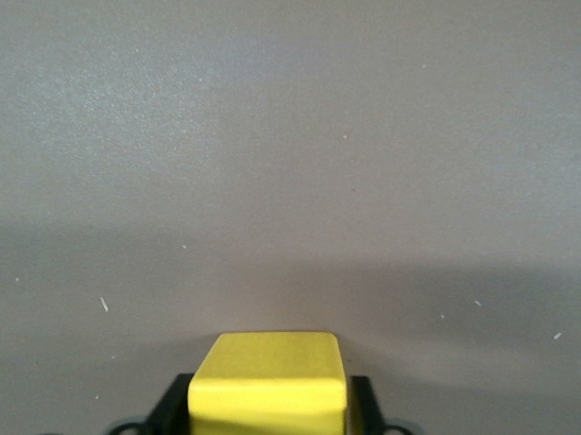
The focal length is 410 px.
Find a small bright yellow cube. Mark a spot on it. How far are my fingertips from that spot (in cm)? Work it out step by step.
Where the fingertips would meet: pixel (276, 397), depth ≈ 16.4 cm
Small bright yellow cube: pixel (269, 392), depth ≈ 12.7 cm
Forward = object depth − fingertip depth = 12.7 − 16.4 = -3.7 cm
Right of the fingertips ≈ 0.0 cm
Down from the fingertips ≈ -1.5 cm
Total distance = √(forward² + right² + down²) = √((-3.7)² + 0.0² + (-1.5)²) = 4.0 cm
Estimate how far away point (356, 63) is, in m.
0.160
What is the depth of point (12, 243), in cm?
17.3
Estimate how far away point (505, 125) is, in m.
0.161
